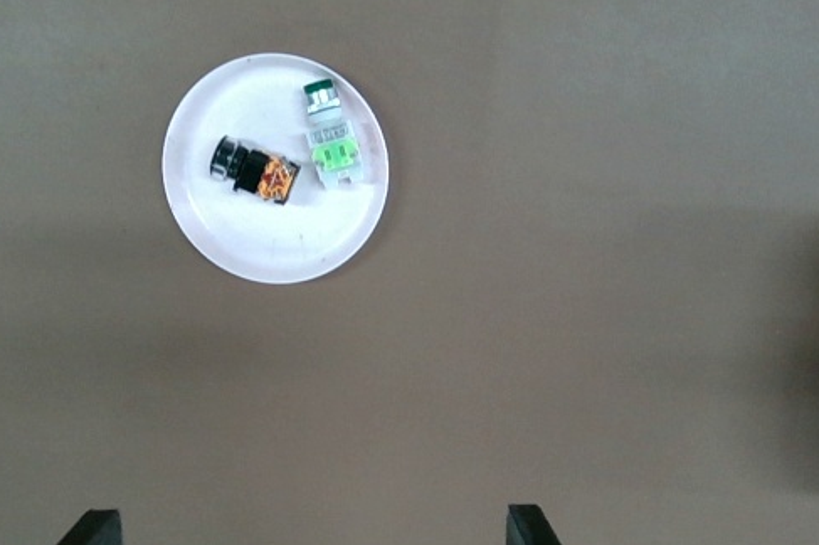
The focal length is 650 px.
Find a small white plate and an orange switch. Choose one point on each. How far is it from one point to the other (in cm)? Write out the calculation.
Small white plate: pixel (273, 239), depth ≈ 55.7 cm
Orange switch: pixel (258, 170), depth ≈ 51.7 cm
Offset in the image plane ≈ 5.3 cm
Depth offset = 55.7 − 51.7 = 4.0 cm
Straight-line distance = √(offset in the image plane² + depth offset²) = √(5.3² + 4.0²) = 6.6 cm
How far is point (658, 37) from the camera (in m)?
0.504
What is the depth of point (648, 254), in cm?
54.2
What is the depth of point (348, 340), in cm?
57.4
